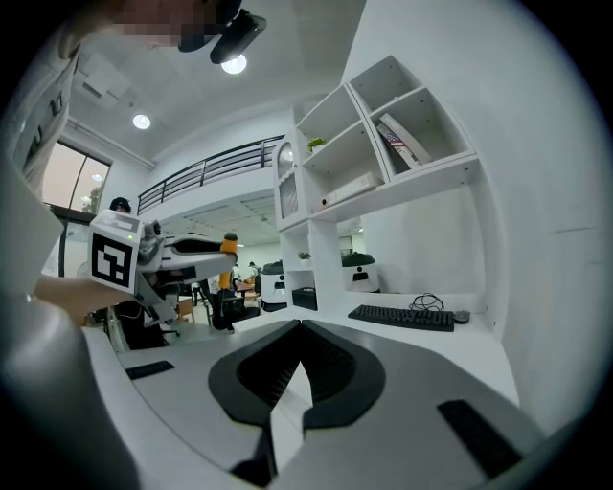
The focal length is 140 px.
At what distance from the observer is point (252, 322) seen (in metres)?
0.678

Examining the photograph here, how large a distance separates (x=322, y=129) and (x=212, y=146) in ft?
11.495

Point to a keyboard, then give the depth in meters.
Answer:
(402, 317), 0.476 meters

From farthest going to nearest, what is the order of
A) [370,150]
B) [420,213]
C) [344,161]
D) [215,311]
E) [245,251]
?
[245,251] > [215,311] > [420,213] > [344,161] > [370,150]

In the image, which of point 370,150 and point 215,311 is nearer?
point 370,150

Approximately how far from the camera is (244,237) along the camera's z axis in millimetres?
4498

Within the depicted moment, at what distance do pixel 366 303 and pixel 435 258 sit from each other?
20.98 inches

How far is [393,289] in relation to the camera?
1238mm

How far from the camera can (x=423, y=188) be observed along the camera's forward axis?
0.412m

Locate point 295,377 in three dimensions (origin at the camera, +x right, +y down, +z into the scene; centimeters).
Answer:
(-2.5, 33.1, 29.9)

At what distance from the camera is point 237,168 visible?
8.465 feet

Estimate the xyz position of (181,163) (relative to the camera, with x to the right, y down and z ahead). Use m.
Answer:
(-3.202, -2.216, 2.750)

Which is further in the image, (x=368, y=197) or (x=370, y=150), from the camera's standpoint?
(x=370, y=150)

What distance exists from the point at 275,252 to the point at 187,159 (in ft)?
12.385

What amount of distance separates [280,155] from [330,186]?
41.4 cm

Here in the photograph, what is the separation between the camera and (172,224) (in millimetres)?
2980

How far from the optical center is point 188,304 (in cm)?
241.8

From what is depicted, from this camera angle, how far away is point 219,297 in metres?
1.507
